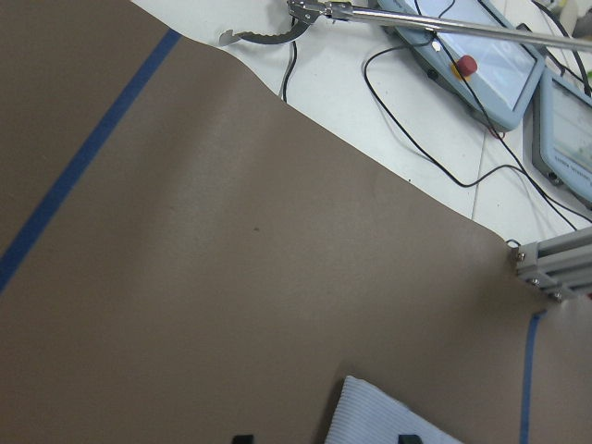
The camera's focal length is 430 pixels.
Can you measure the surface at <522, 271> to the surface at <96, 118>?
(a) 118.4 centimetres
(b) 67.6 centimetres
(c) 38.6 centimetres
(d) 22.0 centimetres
c
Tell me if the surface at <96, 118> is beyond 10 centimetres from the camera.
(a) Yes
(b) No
a
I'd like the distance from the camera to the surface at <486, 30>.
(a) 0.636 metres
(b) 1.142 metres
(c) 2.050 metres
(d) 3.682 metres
a
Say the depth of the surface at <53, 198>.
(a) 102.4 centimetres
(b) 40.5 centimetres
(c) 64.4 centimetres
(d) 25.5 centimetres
d
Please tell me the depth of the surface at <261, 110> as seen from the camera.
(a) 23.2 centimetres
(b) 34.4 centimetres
b
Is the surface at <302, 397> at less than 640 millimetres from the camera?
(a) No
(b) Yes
b
